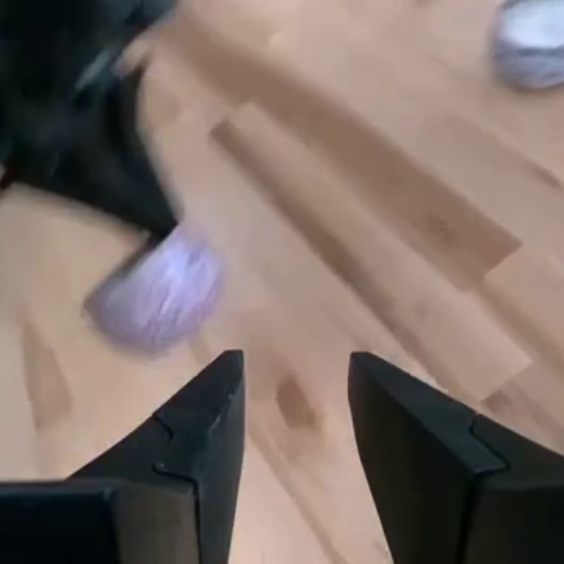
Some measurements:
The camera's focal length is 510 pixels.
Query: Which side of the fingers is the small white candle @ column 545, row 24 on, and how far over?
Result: 16.2cm to the right.
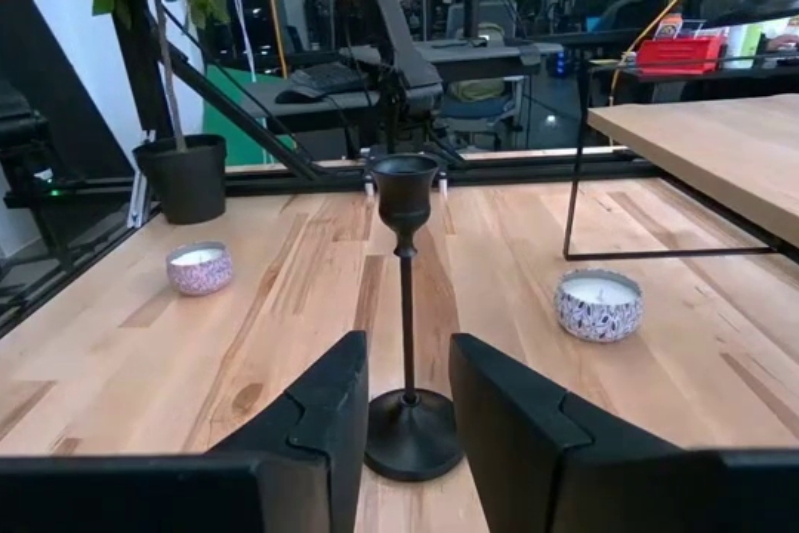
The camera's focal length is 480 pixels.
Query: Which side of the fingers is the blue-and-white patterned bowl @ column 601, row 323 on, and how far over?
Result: 15.5cm to the right.
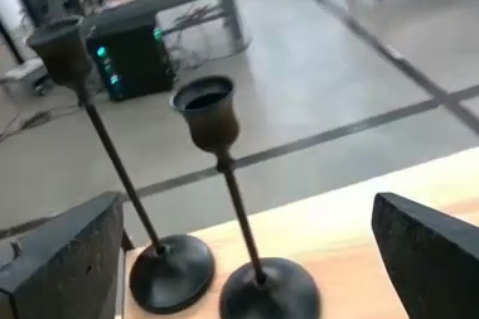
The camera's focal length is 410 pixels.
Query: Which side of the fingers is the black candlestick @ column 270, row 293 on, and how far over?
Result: 2.9cm to the right.
